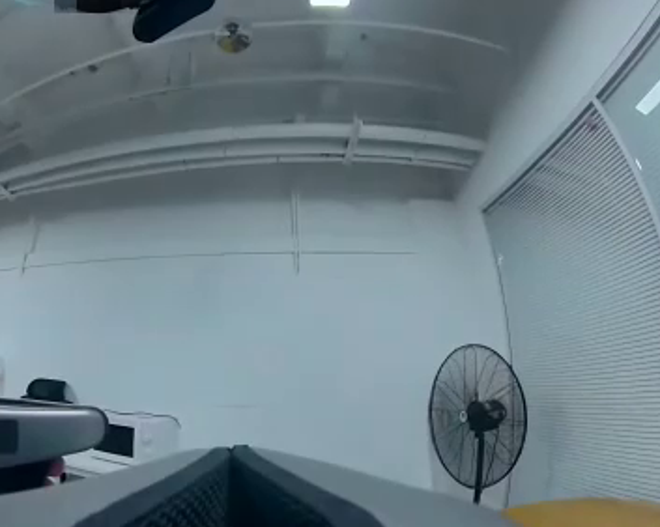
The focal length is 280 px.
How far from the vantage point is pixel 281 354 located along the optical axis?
74.41 inches

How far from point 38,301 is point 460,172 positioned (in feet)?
12.820

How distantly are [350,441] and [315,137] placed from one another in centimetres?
209.0

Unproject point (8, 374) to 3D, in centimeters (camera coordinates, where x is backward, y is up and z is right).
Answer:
(-132.5, -92.2, -277.2)

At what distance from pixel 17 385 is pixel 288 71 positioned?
356.5 cm

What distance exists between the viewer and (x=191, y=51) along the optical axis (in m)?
1.986

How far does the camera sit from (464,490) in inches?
69.29

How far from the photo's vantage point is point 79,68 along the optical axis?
48.06 inches

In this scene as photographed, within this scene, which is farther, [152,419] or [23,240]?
[23,240]

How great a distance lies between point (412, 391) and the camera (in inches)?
77.25

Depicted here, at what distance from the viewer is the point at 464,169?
2375 mm

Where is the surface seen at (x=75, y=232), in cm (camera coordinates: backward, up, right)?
(-195.2, 38.8, -227.5)

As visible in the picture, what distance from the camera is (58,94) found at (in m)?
1.833

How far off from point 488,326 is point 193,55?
10.306 ft

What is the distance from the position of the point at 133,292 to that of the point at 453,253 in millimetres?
2598

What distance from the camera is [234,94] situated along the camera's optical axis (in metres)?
2.311

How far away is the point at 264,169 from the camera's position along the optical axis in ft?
8.141

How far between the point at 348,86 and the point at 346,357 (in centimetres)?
230.1

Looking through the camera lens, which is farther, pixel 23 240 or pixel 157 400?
pixel 23 240

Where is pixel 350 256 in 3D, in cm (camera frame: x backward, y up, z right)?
(-226.6, 5.0, 15.7)

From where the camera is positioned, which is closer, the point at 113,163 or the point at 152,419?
the point at 152,419

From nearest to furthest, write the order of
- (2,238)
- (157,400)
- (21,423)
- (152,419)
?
1. (21,423)
2. (152,419)
3. (157,400)
4. (2,238)

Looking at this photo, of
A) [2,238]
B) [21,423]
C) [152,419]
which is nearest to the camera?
[21,423]
